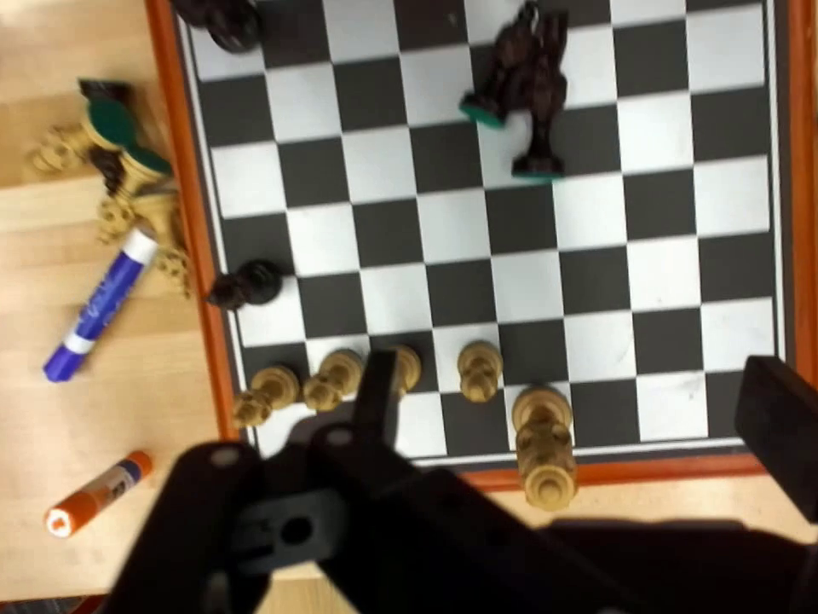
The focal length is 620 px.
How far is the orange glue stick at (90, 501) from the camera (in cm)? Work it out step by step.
Actual size ≈ 7.6 cm
Edge pixels: (47, 531), (151, 459)
Apparent size = √((151 − 47)² + (531 − 459)²) = 126 px
Distance from the camera = focal length × actual size / apparent size = 620 × 7.6 / 126 = 37.4 cm
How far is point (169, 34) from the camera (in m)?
0.368
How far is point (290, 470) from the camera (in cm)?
11.2
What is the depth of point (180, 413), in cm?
42.4
